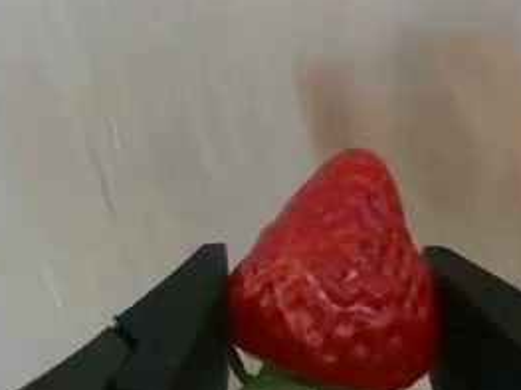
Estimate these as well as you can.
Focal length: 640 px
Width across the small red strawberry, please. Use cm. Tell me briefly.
Best guess: 3.0 cm.
